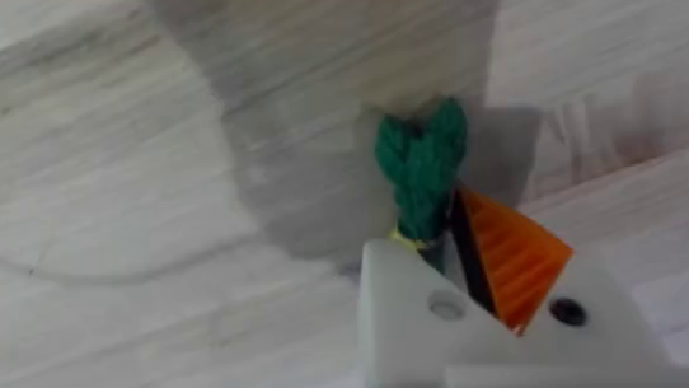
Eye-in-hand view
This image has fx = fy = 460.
Give me the range from the camera to the spot at (186, 221). [cm] about 18.6 cm
Camera distance of the spot at (666, 253)? [cm] about 24.0 cm
What distance separates the spot at (545, 55) from the camera? [cm] about 17.1 cm
distance camera the spot at (565, 20)
[cm] about 16.6 cm
What's the z-distance of the spot at (593, 225) from the camera? [cm] about 22.2 cm
In the actual world, the spot at (545, 55) is how far from the spot at (683, 293)? [cm] about 18.5 cm
